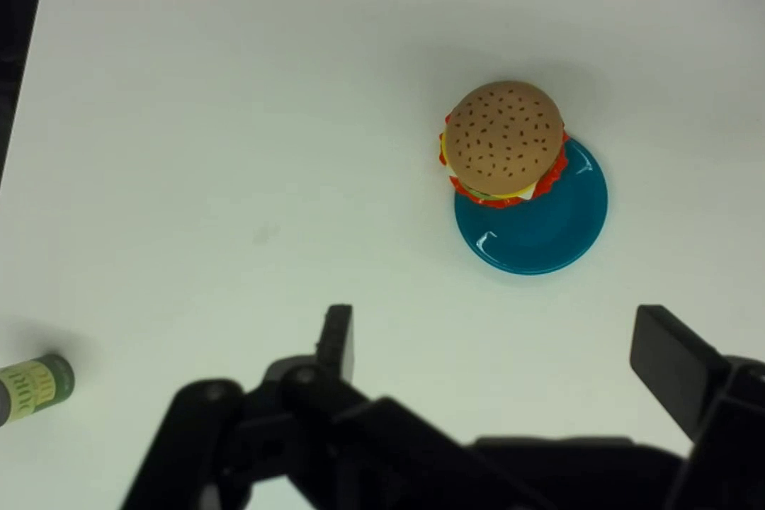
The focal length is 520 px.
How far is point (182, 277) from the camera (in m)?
0.419
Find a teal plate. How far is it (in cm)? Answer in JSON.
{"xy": [544, 234], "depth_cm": 35.4}
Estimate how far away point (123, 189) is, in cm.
42.6
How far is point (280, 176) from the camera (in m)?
0.397
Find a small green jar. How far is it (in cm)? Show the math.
Position in the image: (20, 392)
Edges: (10, 365), (26, 416)
Size in the image = √((26 − 10)² + (416 − 365)²) = 53 px
True size ≈ 4.2 cm
Distance = focal length × true size / size in the image = 520 × 4.2 / 53 = 41.2 cm
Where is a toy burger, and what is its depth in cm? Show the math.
Position in the image: (505, 138)
Edges: (444, 164), (563, 123)
Size in the image = √((563 − 444)² + (164 − 123)²) = 126 px
True size ≈ 7.1 cm
Distance = focal length × true size / size in the image = 520 × 7.1 / 126 = 29.3 cm
